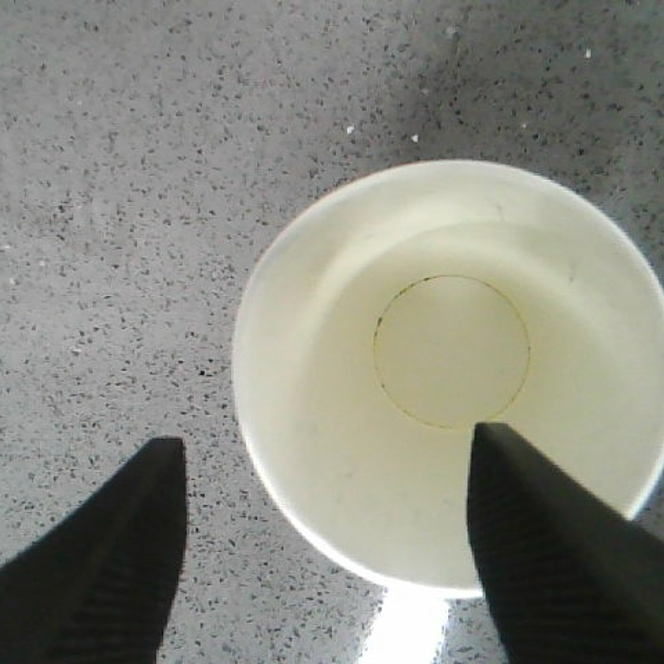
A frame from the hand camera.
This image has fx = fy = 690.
(1) Which way should the end effector shift to line up with the cup, left or right? Answer in JSON.
Solution: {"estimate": "right"}
